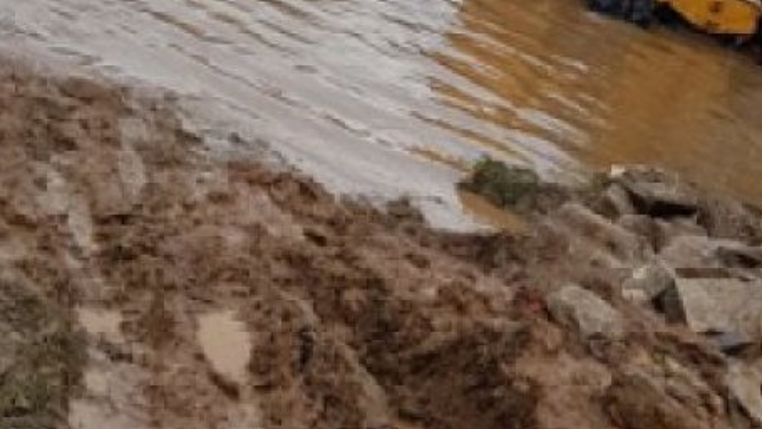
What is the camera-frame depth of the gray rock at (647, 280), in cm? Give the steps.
Opposite edges: (622, 282), (670, 282)
Real span across the view ≈ 22.3 cm
Span in pixels = 670 − 622 = 48 px
Focal length ≈ 1510 px
Distance = focal length × real span / span in pixels = 1510 × 22.3 / 48 = 701.5 cm
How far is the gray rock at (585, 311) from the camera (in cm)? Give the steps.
Opposite edges: (551, 292), (621, 335)
Real span across the view ≈ 32.8 cm
Span in pixels = √((621 − 551)² + (335 − 292)²) = 82 px
Distance = focal length × real span / span in pixels = 1510 × 32.8 / 82 = 604.0 cm
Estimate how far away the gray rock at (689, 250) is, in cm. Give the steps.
Opposite edges: (659, 253), (717, 251)
Real span across the view ≈ 29.9 cm
Span in pixels = √((717 − 659)² + (253 − 251)²) = 58 px
Distance = focal length × real span / span in pixels = 1510 × 29.9 / 58 = 778.4 cm
